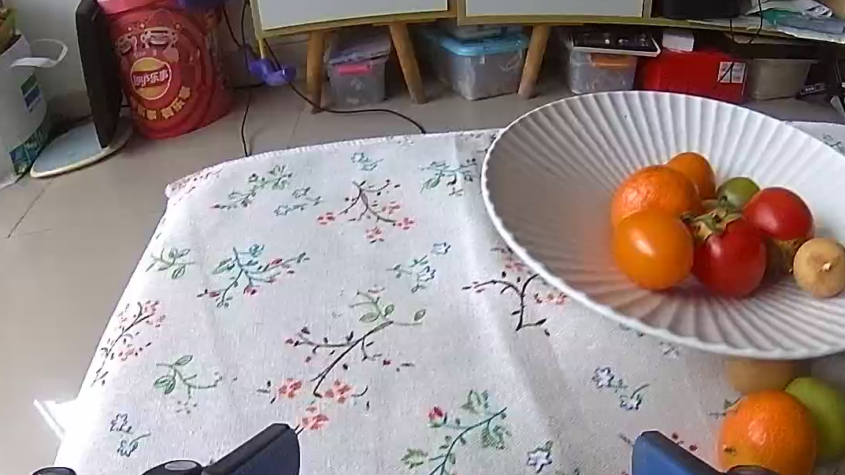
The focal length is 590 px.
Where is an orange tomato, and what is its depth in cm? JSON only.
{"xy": [651, 243], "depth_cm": 21.4}
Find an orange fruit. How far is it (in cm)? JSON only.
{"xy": [769, 428], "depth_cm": 16.5}
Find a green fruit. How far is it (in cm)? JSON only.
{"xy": [831, 413], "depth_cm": 17.5}
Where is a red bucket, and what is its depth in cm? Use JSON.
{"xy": [166, 47], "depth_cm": 99.3}
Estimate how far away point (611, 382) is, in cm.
22.1
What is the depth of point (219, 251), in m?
0.287
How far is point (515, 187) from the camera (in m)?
0.257
